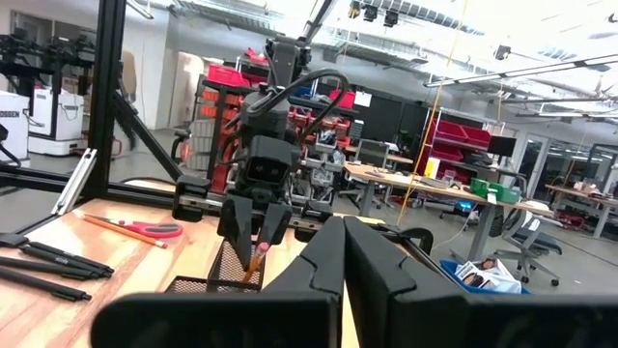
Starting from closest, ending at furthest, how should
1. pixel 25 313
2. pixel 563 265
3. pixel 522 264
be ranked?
pixel 25 313
pixel 522 264
pixel 563 265

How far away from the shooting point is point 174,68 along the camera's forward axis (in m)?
4.714

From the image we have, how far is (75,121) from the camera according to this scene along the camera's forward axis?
340.3 cm

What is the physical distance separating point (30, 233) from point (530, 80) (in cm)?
599.6

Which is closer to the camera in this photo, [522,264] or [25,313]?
[25,313]

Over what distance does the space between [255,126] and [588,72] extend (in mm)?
5975

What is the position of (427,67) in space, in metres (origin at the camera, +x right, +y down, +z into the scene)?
(1.854, -1.708, 4.936)

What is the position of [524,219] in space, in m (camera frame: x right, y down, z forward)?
(2.035, 0.426, 2.940)

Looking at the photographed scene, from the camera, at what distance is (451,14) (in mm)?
3787

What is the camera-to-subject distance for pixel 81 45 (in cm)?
306.7

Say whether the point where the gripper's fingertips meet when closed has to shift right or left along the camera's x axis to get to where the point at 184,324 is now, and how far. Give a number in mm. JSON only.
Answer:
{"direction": "left", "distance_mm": 25}

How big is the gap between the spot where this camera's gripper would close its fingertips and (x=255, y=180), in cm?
26.5

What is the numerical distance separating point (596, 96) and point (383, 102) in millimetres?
3190

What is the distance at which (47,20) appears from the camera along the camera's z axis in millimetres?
4027

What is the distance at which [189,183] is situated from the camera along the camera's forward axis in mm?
347

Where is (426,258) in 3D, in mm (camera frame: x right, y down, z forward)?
(255, 184, 685)

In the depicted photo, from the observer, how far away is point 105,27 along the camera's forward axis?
59.9 centimetres

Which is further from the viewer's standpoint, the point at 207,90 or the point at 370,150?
the point at 370,150

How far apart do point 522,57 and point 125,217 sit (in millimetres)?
5431

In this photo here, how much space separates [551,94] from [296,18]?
414.7 centimetres

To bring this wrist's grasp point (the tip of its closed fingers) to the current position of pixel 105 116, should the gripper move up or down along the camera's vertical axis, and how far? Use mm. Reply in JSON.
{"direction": "up", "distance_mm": 136}

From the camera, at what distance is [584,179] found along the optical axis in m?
4.704

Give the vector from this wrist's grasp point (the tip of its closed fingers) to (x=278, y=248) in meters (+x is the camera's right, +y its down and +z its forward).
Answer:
(-0.073, 0.126, 0.503)

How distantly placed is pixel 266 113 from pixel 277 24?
4.823 metres

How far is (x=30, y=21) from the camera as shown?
13.074 feet

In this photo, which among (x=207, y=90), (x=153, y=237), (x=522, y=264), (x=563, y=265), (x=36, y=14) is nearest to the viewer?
(x=153, y=237)

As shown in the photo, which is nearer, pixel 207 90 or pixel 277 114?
pixel 277 114
